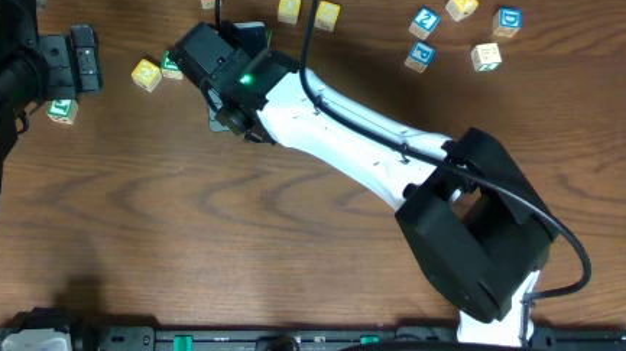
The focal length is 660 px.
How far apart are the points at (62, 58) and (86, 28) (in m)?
0.038
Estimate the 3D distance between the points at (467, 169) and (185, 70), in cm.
31.7
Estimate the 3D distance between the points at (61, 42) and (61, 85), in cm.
4.3
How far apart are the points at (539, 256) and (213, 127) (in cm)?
40.9
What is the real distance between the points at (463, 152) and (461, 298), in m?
0.114
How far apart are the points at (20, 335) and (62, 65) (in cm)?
27.9
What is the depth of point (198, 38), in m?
0.681
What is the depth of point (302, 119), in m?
0.569
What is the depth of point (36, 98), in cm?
63.6
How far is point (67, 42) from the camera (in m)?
0.613
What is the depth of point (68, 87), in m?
0.629
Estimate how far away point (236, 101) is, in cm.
61.7
